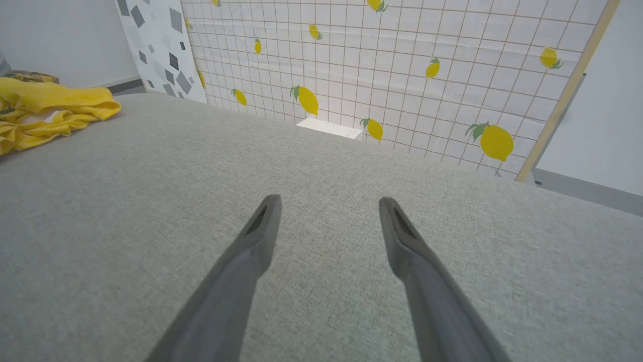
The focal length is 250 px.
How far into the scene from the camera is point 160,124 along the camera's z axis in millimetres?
308

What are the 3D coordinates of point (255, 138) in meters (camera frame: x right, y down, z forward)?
(-0.075, -0.047, 0.282)

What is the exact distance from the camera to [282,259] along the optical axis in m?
0.145

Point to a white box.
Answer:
(329,128)

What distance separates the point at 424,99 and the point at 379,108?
0.129 m

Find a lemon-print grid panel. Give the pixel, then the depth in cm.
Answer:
(402,76), 66.8 cm

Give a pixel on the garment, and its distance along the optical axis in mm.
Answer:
(45, 107), 281 mm

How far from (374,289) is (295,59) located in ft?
2.693

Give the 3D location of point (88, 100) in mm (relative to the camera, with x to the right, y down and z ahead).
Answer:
(-300, -101, 306)

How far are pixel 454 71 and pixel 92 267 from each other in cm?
72.6

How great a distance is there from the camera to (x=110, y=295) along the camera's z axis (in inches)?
4.96

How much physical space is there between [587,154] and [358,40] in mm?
735

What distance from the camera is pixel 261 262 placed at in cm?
8.5

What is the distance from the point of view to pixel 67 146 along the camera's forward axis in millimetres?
262

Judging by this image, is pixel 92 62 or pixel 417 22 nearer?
pixel 417 22

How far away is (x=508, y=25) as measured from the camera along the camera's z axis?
1.666 feet

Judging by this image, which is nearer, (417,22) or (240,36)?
(417,22)

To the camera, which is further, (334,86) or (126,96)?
(334,86)

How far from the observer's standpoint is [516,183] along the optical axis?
0.226 metres

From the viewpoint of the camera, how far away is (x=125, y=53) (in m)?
1.524
